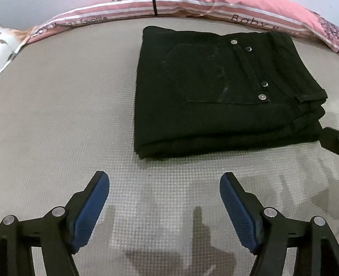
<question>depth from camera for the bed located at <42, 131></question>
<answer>Approximately 218 millimeters.</answer>
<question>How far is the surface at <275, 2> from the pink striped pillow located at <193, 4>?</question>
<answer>Estimated: 213 millimeters.</answer>
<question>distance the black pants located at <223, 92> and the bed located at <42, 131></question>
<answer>Close to 250 millimeters.</answer>
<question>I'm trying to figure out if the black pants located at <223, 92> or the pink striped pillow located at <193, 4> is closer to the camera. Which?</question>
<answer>That would be the black pants.</answer>
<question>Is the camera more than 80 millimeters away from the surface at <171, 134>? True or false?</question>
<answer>True.</answer>
